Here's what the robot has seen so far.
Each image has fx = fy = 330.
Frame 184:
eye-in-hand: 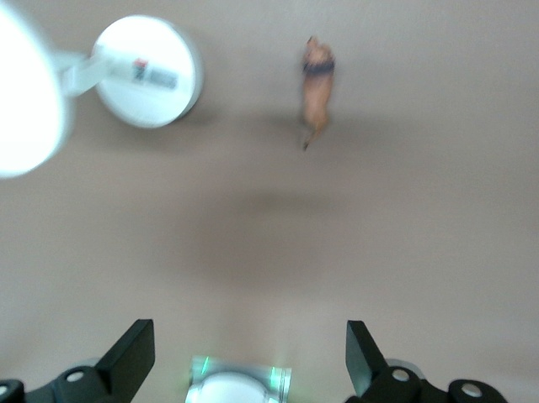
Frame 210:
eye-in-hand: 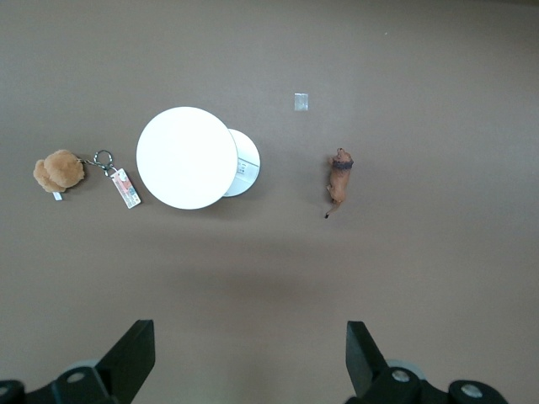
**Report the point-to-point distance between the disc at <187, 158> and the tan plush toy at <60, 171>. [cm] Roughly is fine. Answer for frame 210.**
31 cm

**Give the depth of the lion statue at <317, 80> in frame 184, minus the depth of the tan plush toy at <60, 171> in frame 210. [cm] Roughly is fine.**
-20 cm

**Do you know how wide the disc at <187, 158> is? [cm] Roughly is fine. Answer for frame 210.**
11 cm

